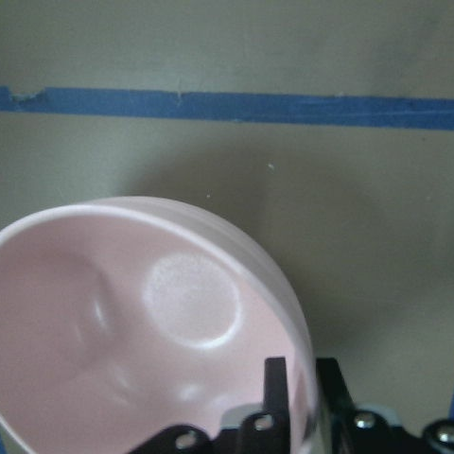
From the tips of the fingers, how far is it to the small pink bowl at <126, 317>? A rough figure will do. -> about 8 cm
